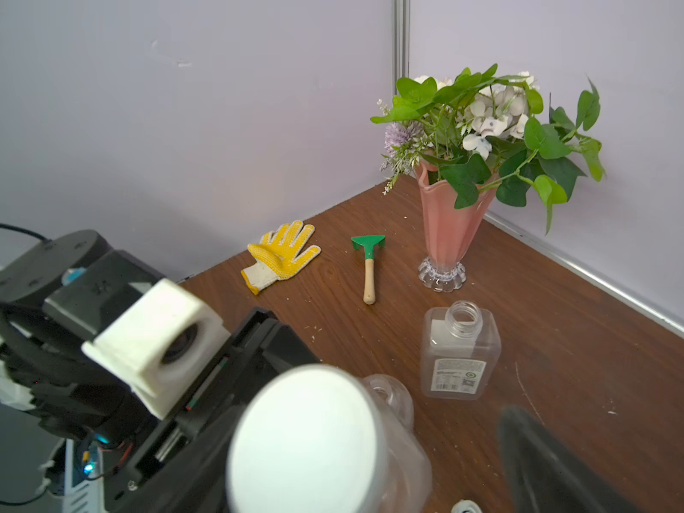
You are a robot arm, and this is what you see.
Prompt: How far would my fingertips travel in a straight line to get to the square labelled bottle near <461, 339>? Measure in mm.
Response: 264 millimeters

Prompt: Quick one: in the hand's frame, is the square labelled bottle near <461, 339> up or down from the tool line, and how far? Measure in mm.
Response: 137 millimeters down

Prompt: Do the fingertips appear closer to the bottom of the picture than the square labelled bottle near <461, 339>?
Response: yes

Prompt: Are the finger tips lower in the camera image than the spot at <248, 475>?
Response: no

